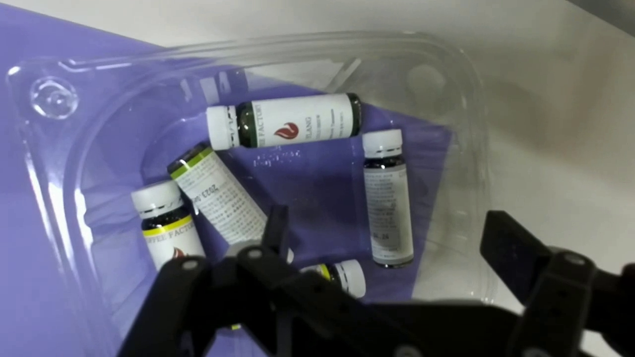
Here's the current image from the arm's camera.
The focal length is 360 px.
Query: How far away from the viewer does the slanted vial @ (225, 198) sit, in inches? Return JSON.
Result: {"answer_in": 7.3}
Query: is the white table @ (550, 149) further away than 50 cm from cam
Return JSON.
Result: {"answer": false}
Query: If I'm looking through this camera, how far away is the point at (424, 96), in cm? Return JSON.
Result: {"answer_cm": 22.7}
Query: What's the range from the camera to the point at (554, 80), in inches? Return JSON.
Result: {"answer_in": 9.8}
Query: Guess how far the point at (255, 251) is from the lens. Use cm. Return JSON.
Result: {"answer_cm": 11.6}
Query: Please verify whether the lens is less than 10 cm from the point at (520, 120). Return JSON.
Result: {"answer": false}
